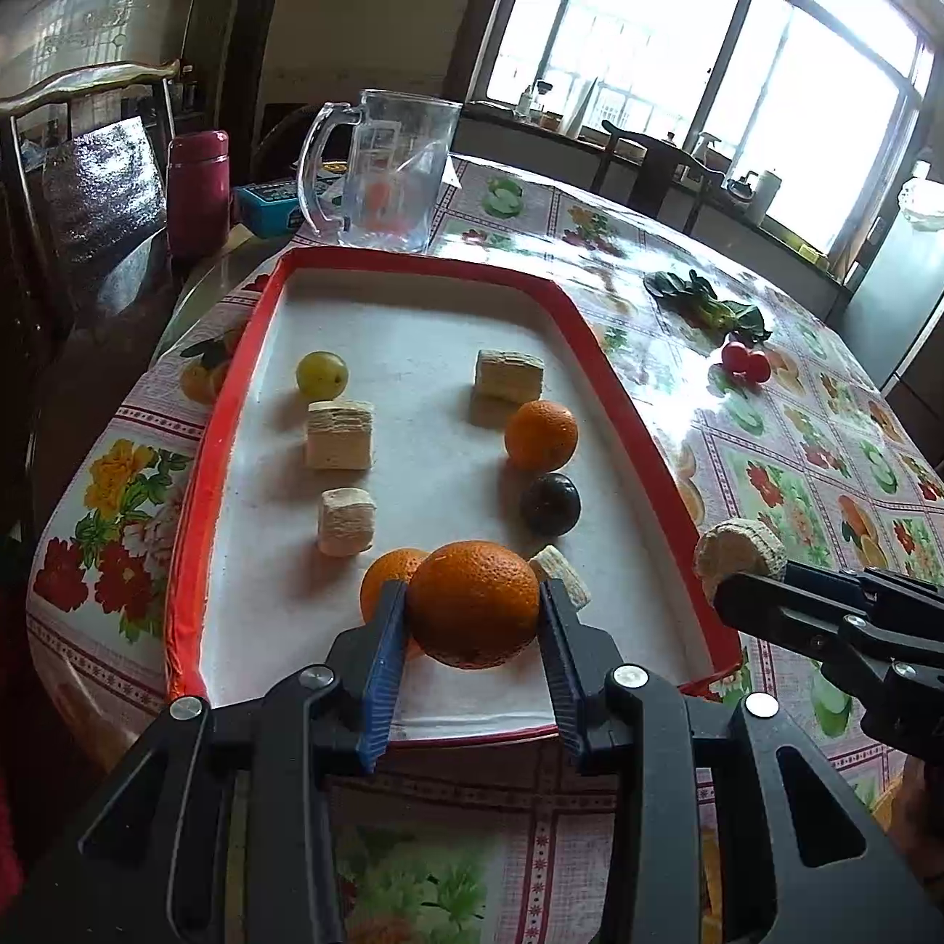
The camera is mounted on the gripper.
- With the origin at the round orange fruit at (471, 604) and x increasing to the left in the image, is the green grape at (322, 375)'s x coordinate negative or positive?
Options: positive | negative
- positive
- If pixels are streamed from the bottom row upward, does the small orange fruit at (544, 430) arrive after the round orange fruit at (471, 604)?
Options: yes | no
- yes
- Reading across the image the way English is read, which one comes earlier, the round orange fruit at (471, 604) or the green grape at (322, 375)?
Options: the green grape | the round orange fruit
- the green grape
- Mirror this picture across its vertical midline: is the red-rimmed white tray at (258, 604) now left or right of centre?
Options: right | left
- right
